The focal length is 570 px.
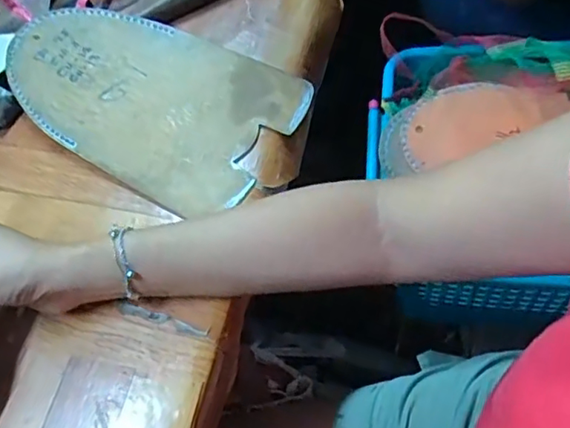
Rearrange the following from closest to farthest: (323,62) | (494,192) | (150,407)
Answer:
(494,192)
(150,407)
(323,62)

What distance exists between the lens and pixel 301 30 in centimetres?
57.9

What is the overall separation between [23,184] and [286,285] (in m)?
0.265

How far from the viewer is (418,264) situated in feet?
1.263

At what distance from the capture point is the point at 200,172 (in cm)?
48.4

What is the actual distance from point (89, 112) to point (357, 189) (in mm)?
272

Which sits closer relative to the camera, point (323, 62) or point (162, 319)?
point (162, 319)

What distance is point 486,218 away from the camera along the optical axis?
32.9 centimetres

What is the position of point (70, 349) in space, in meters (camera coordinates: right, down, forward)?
(-0.154, 0.098, 0.410)

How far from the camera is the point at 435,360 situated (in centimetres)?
63.0

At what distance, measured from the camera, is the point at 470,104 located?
1.974 ft

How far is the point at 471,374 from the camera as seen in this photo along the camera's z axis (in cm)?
52.3

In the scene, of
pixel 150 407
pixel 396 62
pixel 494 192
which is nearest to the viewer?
pixel 494 192

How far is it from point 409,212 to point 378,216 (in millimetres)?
26

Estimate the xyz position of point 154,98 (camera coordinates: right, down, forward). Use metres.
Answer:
(-0.121, -0.107, 0.528)

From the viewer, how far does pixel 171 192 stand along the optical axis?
18.71 inches

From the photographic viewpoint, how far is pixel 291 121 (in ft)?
1.679

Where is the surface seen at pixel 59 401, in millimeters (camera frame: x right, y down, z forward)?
(-156, 130, 393)

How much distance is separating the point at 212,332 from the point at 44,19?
1.276ft

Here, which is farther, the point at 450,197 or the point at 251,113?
the point at 251,113

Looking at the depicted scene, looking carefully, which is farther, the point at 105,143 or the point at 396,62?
the point at 396,62

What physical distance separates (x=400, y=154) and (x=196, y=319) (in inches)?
11.73

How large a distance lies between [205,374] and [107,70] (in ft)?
1.022
